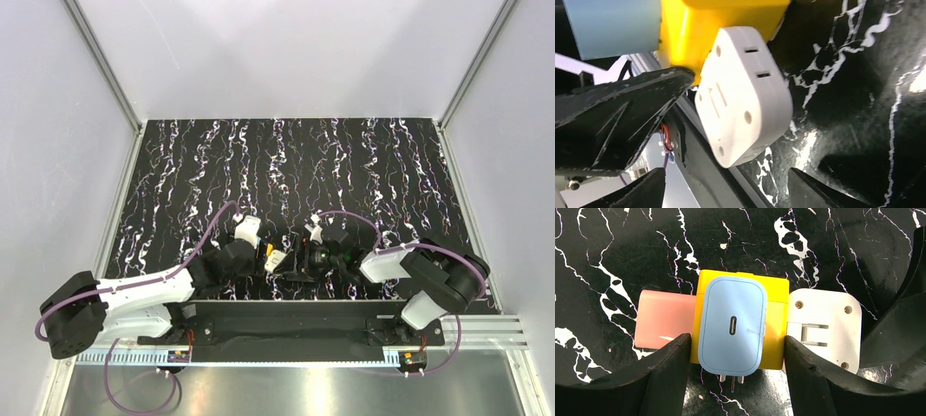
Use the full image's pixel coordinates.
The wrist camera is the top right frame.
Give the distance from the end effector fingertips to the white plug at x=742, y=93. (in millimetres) 58 millimetres
